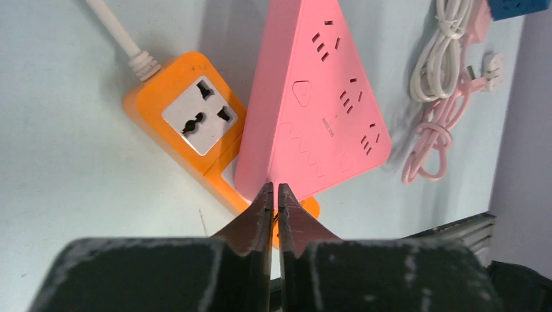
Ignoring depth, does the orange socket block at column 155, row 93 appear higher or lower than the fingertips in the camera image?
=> Higher.
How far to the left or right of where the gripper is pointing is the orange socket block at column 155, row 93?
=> 6.0 cm to the left.
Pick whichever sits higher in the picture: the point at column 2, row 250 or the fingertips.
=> The fingertips.
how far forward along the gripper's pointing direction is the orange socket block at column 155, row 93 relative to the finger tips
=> Roughly 3.3 cm.
